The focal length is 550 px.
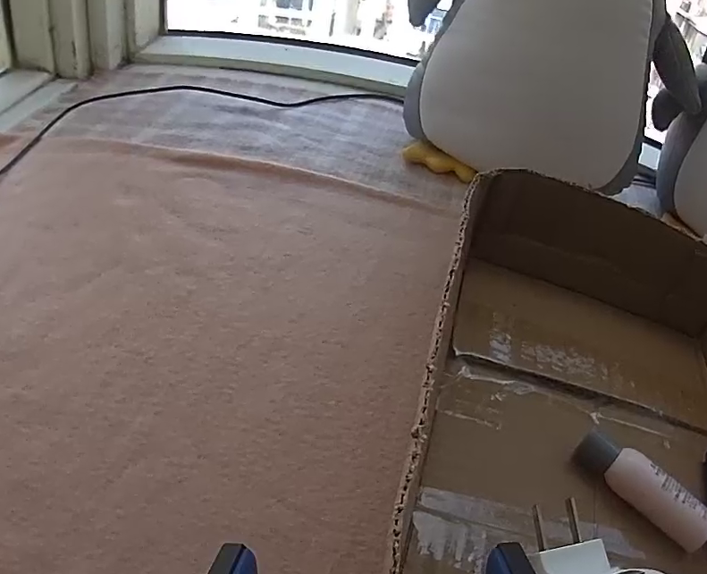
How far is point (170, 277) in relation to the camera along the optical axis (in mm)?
275

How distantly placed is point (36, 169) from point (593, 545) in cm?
40.6

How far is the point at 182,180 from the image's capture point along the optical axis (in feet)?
1.135

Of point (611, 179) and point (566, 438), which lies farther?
point (611, 179)

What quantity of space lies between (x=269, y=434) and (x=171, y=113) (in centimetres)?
31.8

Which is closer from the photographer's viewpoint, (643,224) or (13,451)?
(13,451)

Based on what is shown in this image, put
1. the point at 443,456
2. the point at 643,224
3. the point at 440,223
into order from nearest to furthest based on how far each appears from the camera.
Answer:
the point at 443,456 < the point at 643,224 < the point at 440,223

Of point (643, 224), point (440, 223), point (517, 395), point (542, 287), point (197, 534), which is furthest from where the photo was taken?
point (440, 223)

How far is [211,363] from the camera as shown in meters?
0.236

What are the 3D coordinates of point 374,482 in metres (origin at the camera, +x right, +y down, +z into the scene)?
(0.008, 0.075, 0.202)

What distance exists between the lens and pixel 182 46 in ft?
1.675

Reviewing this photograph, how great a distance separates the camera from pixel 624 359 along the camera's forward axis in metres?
0.265

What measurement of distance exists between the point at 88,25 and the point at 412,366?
0.475 m

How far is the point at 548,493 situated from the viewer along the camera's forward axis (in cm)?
20.2

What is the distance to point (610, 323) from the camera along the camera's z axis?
286 mm

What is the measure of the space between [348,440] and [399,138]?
0.919 feet

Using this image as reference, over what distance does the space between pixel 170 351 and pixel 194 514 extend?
81 millimetres

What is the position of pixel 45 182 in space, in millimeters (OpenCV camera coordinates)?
(-211, -83, 337)

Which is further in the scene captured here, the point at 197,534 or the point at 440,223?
the point at 440,223

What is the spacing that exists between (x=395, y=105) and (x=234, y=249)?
9.80 inches

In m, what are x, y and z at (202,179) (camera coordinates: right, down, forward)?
(-0.097, -0.073, 0.348)

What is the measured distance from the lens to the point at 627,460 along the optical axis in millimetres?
197

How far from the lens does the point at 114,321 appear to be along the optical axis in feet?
0.816
